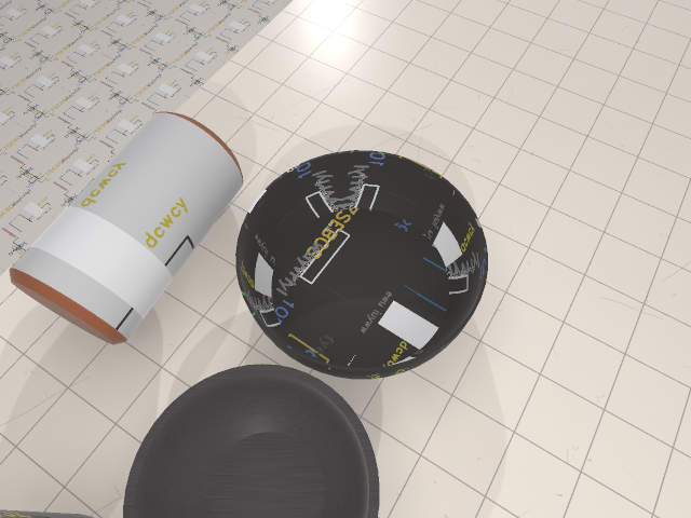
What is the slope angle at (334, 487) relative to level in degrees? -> 38
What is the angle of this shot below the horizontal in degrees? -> 62
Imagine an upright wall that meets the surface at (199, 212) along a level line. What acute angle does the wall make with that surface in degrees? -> 16
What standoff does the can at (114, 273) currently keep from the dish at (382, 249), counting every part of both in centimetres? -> 2.3
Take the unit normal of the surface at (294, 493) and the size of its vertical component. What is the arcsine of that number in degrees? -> 90
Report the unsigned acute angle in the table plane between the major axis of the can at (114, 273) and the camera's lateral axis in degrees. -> 63
